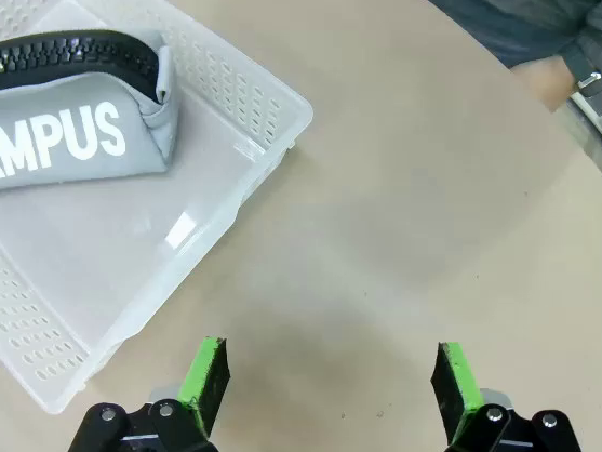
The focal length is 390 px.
Question: Camera-to-point at x=342, y=41 range? Reply in plain English.
Answer: Roughly 0.29 m from the viewpoint.

Question: Estimate depth: the point at x=593, y=193. Reply in plain English.
Answer: It's roughly 0.30 m from the lens.

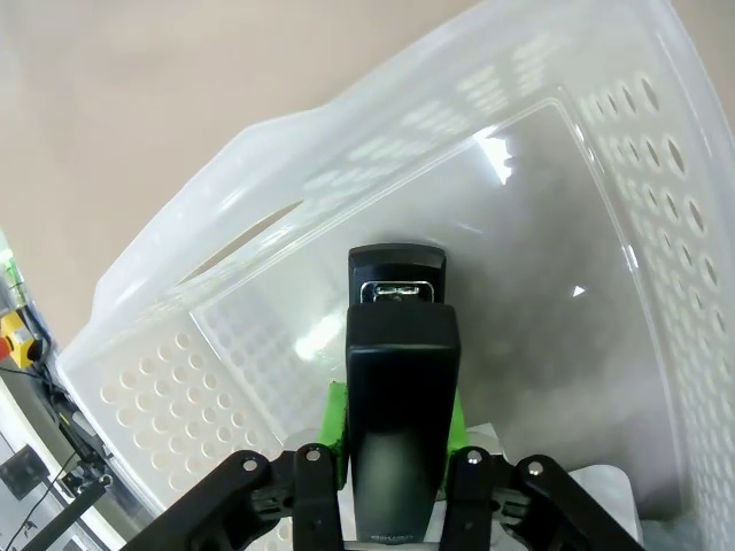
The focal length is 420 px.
Question: Camera-to-point at x=500, y=100 range? Reply in plain English.
Answer: Roughly 0.11 m from the viewpoint.

Question: Estimate depth: the point at x=374, y=311. Reply in plain English.
Answer: It's roughly 0.10 m from the lens.

